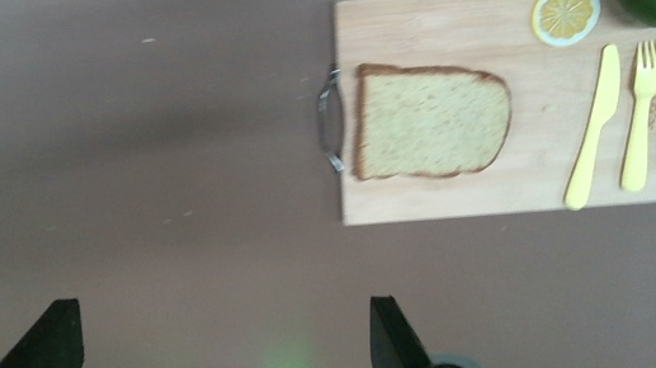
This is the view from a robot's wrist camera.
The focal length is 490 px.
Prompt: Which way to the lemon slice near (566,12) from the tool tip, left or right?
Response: right

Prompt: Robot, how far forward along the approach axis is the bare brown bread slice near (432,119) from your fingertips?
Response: approximately 32.2 centimeters

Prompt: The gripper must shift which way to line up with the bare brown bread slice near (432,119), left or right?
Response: right

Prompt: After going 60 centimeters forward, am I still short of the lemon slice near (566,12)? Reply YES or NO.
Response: NO

